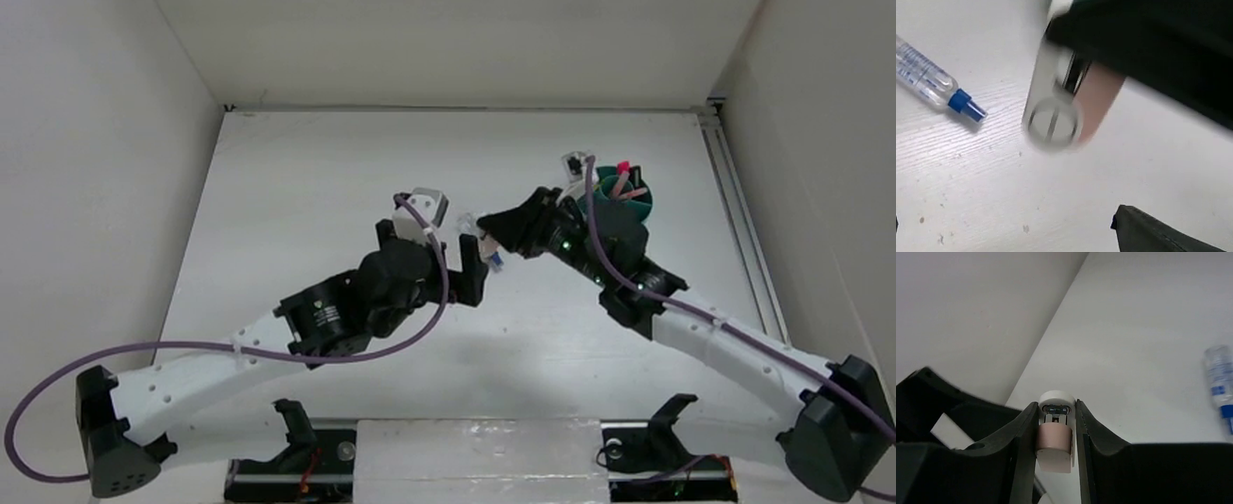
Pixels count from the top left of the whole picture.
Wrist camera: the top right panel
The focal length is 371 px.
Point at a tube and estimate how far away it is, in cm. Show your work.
Pixel: (925, 77)
Edge pixels: (918, 97), (940, 68)
Size in pixels = √((940 − 918)² + (97 − 68)²) = 36 px
Physical size ≈ 3.9 cm
Distance from the camera = focal length × physical size / size in pixels = 371 × 3.9 / 36 = 40.2 cm
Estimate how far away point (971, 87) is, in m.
0.42
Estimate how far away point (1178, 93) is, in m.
0.13
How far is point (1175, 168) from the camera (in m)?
0.47
